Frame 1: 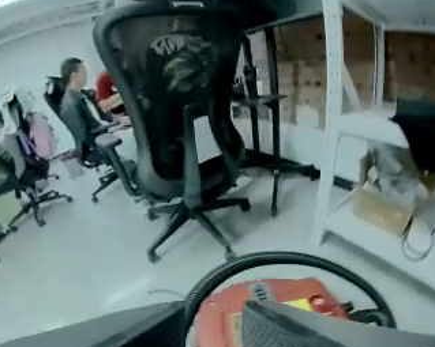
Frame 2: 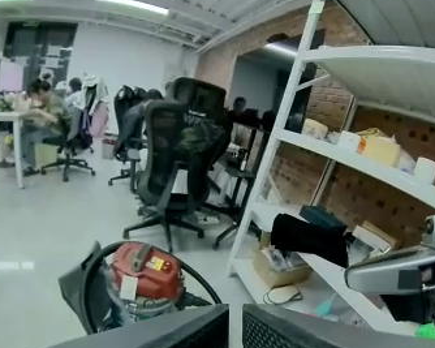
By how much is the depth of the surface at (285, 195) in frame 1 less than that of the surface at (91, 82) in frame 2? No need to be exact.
664 millimeters
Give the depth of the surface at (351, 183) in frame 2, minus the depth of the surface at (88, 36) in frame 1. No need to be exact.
-2324 millimeters
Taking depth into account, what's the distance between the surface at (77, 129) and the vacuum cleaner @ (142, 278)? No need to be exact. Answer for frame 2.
2203 millimeters
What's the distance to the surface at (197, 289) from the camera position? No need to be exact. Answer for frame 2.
1105 millimeters
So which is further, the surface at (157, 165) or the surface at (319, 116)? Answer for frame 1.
the surface at (319, 116)
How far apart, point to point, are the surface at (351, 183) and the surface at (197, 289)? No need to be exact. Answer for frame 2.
1285 millimeters
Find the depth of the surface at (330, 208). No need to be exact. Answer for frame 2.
1328 millimeters
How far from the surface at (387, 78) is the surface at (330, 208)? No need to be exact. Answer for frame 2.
962 millimeters
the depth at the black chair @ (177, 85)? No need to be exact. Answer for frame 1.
669 millimeters
